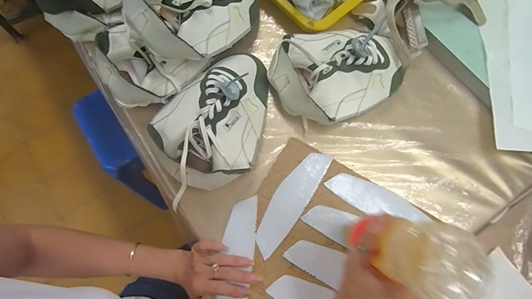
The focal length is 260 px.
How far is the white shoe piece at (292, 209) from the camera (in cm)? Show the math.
Edges: (328, 154), (263, 259)
Physical size ≈ 19.1 cm
Size in the image = sqrt((328 - 263)^2 + (259 - 154)^2) = 123 px
Distance from the camera = focal length * physical size / size in the image = 260 * 19.1 / 123 = 40.4 cm
